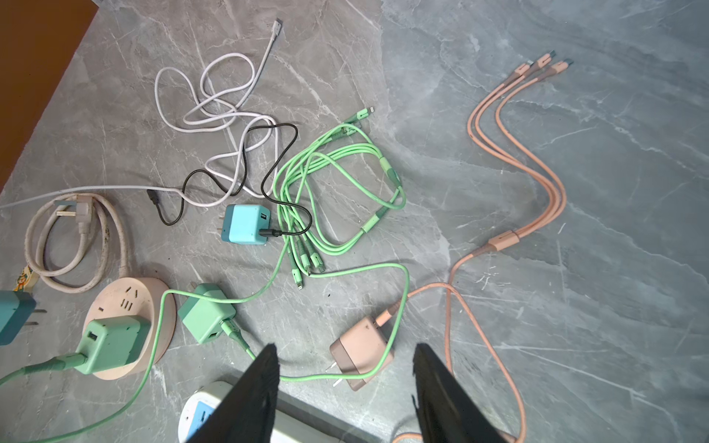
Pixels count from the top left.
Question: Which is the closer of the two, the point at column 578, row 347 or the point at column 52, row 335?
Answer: The point at column 578, row 347

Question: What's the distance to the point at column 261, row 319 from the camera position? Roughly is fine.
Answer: 27 cm

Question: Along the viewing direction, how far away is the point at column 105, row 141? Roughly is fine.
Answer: 41 cm

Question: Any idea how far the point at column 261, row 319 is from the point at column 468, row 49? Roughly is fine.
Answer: 38 cm

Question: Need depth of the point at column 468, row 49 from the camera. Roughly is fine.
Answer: 30 cm

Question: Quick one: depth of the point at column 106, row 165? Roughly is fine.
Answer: 39 cm

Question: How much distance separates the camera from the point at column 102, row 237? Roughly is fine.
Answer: 33 cm

